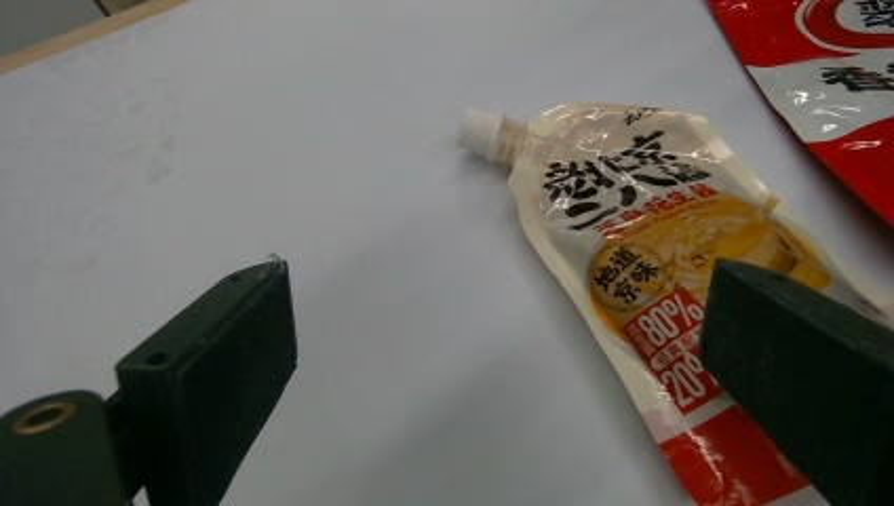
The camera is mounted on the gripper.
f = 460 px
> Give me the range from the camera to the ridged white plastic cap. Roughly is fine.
About 19 centimetres
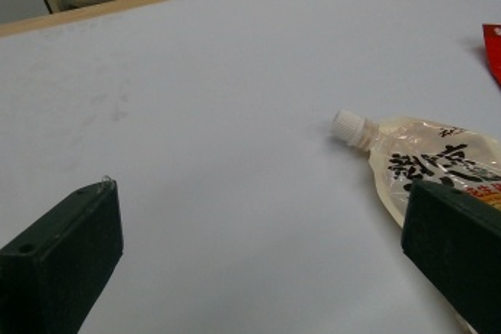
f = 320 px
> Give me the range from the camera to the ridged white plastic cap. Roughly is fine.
About 20 centimetres
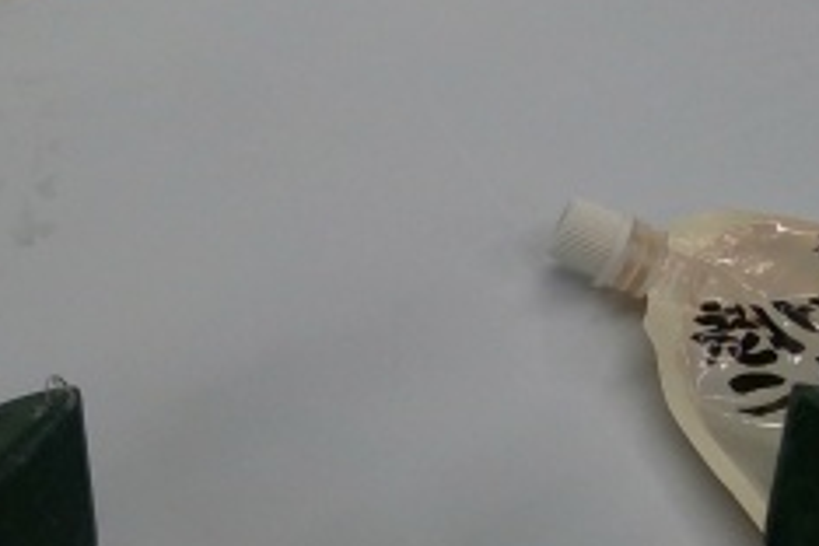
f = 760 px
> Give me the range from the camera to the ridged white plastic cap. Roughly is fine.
About 19 centimetres
